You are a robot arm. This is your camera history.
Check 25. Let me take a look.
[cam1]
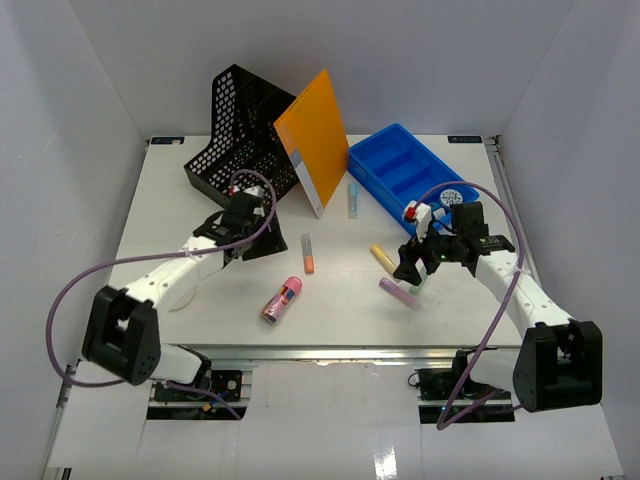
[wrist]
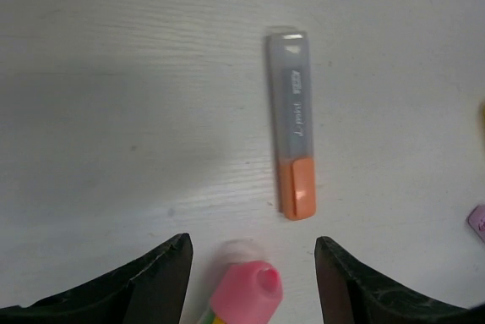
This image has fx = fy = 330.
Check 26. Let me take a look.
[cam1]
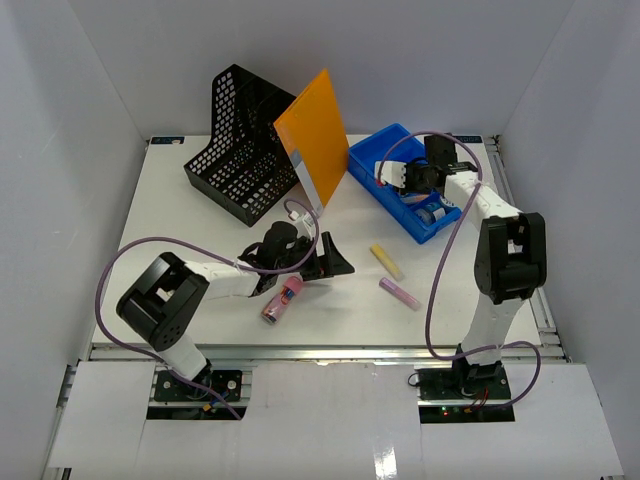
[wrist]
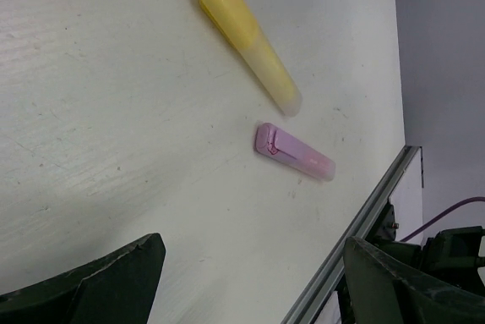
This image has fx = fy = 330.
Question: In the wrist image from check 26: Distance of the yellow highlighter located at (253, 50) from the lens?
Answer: 22.1 cm.

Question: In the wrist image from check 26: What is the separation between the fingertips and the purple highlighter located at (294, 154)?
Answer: Roughly 13.8 cm.

